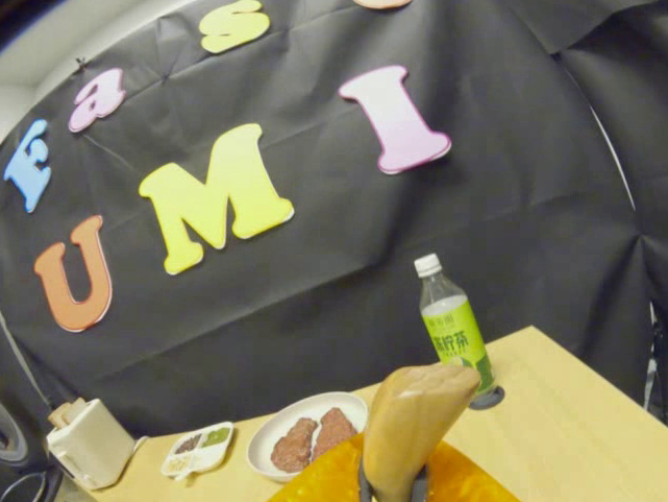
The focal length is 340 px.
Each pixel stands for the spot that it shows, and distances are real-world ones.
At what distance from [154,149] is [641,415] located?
1.119 m

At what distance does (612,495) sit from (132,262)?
1023 millimetres

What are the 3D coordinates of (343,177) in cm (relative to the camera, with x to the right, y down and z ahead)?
(1.6, -18.3, 72.1)

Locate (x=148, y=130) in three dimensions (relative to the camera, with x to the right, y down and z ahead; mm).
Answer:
(-527, -397, 774)

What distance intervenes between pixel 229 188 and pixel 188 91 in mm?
382

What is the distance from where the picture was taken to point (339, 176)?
724 mm

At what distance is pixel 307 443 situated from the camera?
419 millimetres

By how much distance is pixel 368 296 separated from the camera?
2.354ft

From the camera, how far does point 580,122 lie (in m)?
0.575

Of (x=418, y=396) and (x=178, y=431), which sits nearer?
(x=418, y=396)

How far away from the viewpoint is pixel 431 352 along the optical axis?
69.8 centimetres

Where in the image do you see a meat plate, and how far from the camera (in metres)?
(303, 437), 0.434 metres

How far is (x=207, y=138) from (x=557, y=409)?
94.1 cm

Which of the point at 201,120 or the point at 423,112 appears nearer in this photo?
the point at 423,112

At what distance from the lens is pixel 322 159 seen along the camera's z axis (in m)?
0.731

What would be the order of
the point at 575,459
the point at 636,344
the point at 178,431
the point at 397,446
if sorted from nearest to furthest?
the point at 397,446
the point at 575,459
the point at 636,344
the point at 178,431

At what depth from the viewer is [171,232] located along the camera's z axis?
77.6 cm

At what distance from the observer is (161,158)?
2.569 feet
